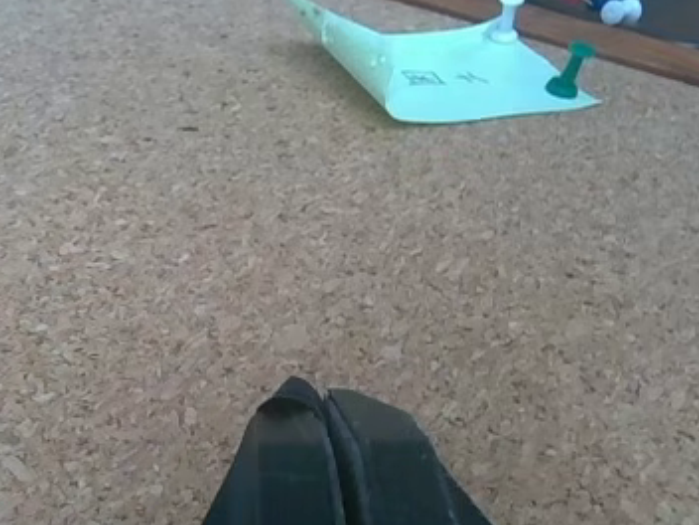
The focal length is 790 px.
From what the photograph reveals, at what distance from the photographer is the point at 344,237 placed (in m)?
0.150

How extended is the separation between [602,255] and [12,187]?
0.116 m

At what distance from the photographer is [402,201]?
0.162 metres

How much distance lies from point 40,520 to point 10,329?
1.50 inches

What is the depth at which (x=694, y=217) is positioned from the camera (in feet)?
0.549

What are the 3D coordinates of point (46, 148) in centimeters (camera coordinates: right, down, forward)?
(-6.5, -2.5, 16.6)

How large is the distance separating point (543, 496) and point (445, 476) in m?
0.037

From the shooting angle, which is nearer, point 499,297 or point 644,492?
point 644,492

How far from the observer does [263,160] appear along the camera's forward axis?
17.0 centimetres

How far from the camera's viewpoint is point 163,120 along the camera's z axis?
179 millimetres

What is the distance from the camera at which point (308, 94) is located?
0.643 ft

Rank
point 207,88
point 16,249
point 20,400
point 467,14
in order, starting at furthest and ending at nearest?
point 467,14 > point 207,88 > point 16,249 > point 20,400

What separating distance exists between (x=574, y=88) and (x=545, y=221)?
6.0 centimetres

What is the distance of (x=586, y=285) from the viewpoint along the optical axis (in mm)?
146

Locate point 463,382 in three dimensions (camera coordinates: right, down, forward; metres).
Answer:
(0.018, 0.019, 0.124)

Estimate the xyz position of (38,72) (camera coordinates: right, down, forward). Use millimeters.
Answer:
(-78, -48, 194)

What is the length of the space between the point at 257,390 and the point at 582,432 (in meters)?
0.049

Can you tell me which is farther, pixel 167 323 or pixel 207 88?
pixel 207 88

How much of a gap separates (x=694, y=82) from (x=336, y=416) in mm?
173

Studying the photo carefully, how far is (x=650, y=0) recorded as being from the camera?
265 millimetres

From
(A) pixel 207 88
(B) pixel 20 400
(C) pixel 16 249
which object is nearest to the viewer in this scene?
(B) pixel 20 400

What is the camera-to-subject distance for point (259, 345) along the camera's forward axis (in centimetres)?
12.5

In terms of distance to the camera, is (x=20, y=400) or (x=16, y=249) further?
(x=16, y=249)
